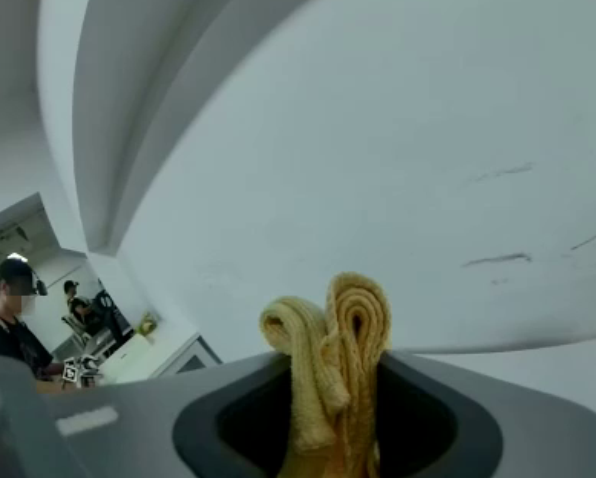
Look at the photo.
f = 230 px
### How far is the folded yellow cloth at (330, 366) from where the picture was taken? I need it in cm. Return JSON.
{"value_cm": 8}

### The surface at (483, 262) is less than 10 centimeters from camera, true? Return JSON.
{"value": false}

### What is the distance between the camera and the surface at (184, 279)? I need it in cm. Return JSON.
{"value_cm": 80}

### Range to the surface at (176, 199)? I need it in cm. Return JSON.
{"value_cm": 57}

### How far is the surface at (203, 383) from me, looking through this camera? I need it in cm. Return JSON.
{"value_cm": 7}

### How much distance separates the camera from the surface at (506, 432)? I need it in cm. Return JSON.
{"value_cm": 3}

